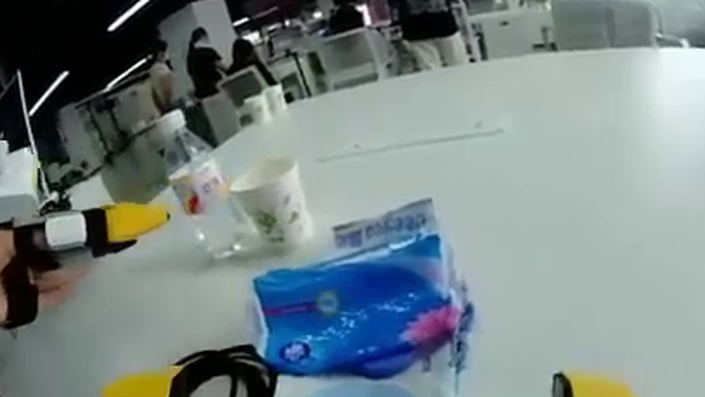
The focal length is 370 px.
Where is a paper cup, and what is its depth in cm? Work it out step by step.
Location: (267, 191)
Edge pixels: (245, 211), (304, 196)
Size in pixels = sqrt((304 - 245)^2 + (211 - 196)^2) = 61 px
Physical size ≈ 6.1 cm
Distance from the camera = focal length * physical size / size in pixels = 370 * 6.1 / 61 = 37.0 cm
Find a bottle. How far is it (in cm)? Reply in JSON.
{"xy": [194, 174], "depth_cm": 35.7}
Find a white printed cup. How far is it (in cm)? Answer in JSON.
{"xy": [274, 96], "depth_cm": 109.7}
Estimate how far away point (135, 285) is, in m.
0.42
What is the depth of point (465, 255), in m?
0.29
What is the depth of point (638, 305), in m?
0.19
